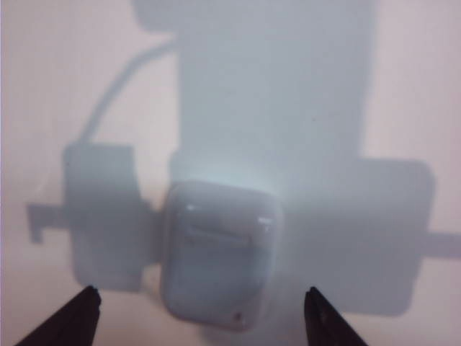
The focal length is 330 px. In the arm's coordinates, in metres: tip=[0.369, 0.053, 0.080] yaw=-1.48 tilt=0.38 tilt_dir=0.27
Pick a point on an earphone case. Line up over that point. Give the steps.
Earphone case: pixel (220, 252)
Spot straight below the gripper: (217, 257)
Gap right in the image ≈ 0.001 m
Gap up in the image ≈ 0.002 m
Image right, in the arm's axes = (cos(yaw), sin(yaw)) = (cos(-1.48), sin(-1.48)) = (0.091, -0.996)
Image up, in the arm's axes = (-sin(yaw), cos(yaw)) = (0.996, 0.091)
Move = gap right × image right + gap up × image up = 0.001 × (0.091, -0.996) + 0.002 × (0.996, 0.091) = (0.002, -0.001) m
Goal = tip + move = (0.369, 0.053) + (0.002, -0.001) = (0.371, 0.052) m
Length of the move = √(0.002² + (-0.001)²) = 0.002 m
Already lined up (within 0.02 m)? 0.002 < 0.02, so yes
